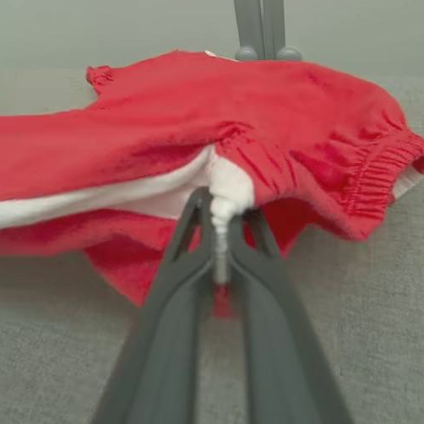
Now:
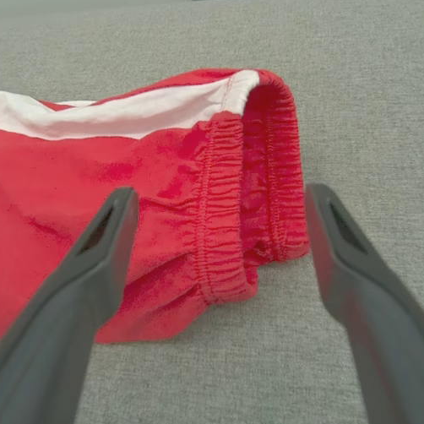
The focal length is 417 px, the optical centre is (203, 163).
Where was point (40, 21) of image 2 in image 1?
[70, 74]
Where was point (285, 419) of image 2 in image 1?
out of view
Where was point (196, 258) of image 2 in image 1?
moved
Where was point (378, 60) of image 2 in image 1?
hidden
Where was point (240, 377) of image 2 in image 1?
out of view
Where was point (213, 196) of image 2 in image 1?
moved
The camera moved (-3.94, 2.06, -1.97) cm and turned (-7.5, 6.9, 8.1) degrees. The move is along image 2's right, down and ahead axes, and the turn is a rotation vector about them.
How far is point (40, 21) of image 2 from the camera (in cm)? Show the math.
Same point in image 1: (70, 74)
Lens distortion: small
Corrected for the turn = (70, 74) rotated by (7.5, -6.9, -8.1) degrees = (-10, 34)
Parallax in x = -10 − 40 = -50 px
Pixels from centre = -10 − 203 = -213 px
Depth = (focal length × move right − pixels from centre × move ahead) ÷ parallax = (417 × (-3.94) − (-213) × (-1.97)) ÷ (-50) = (-1642.98 − 419.61) ÷ (-50) = -2062.59 ÷ (-50) = 41.3 cm
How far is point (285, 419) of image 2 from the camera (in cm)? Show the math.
Same point in image 1: out of view, so can't triangulate
Depth ≈ 17.1 cm
